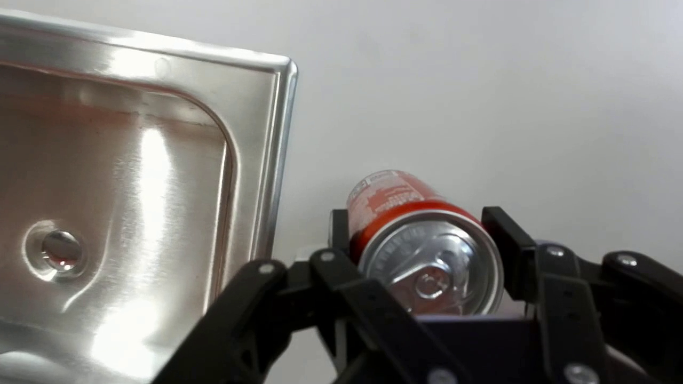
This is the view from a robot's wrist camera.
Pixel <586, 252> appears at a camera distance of 258 millimetres.
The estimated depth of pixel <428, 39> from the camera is 241 millimetres.
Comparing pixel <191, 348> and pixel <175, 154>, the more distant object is pixel <175, 154>.
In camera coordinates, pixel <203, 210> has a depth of 265 millimetres.
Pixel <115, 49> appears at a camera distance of 243 millimetres.
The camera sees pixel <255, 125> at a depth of 247 millimetres.
